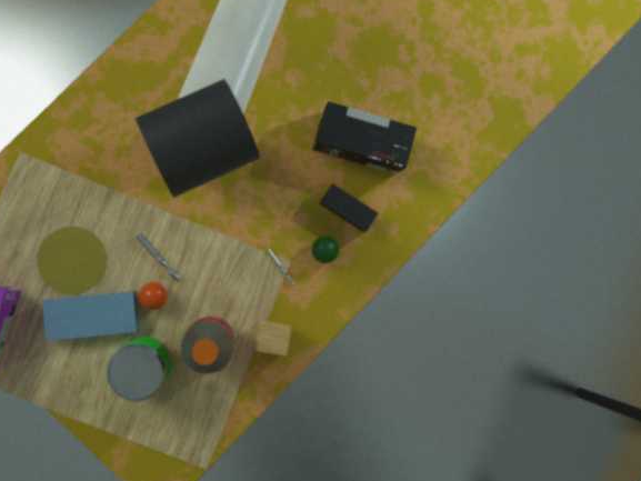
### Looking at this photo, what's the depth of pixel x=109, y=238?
1081 mm

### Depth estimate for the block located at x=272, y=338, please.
1048 mm

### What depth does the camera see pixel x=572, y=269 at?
2040 mm

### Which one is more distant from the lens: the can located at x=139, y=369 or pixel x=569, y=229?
pixel x=569, y=229

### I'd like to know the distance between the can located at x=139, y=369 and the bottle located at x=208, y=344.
121 mm

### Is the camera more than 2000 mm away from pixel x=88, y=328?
nope

